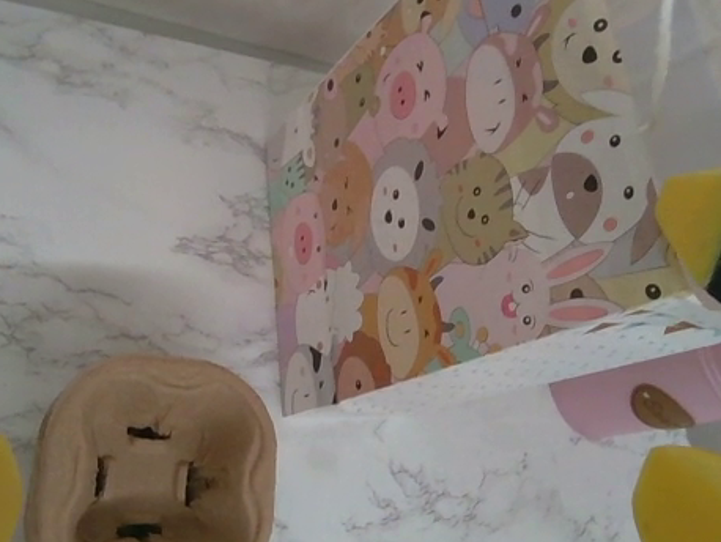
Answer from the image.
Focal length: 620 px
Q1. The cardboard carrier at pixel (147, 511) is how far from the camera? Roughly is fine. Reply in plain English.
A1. The distance between the lens and the cardboard carrier at pixel (147, 511) is 30 centimeters.

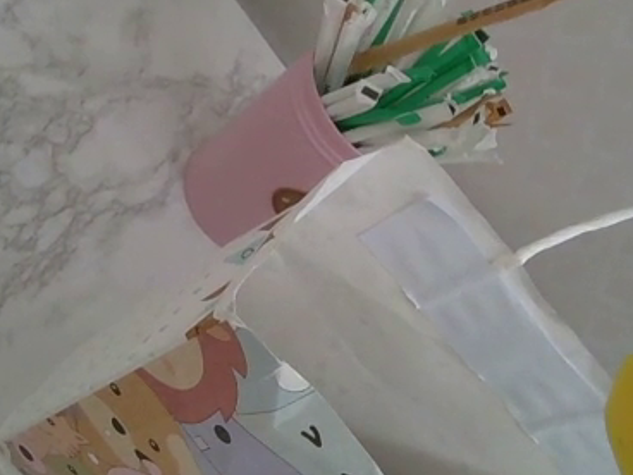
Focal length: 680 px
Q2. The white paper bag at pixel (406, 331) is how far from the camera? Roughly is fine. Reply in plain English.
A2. The distance between the lens and the white paper bag at pixel (406, 331) is 30 centimeters.

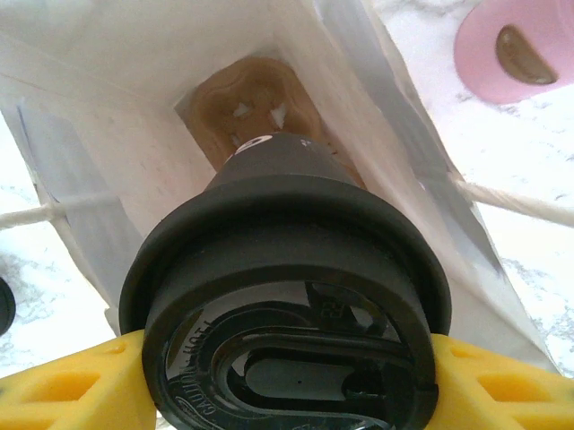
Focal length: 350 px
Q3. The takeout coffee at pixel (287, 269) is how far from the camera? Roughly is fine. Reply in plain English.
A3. The distance between the lens and the takeout coffee at pixel (287, 269) is 7 centimeters.

